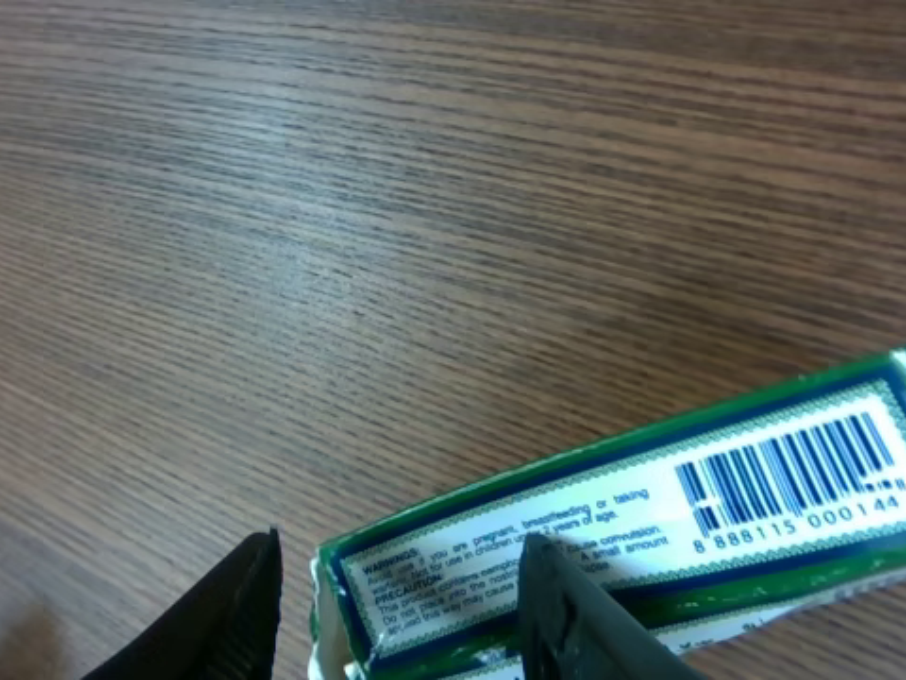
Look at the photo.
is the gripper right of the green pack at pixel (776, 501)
No
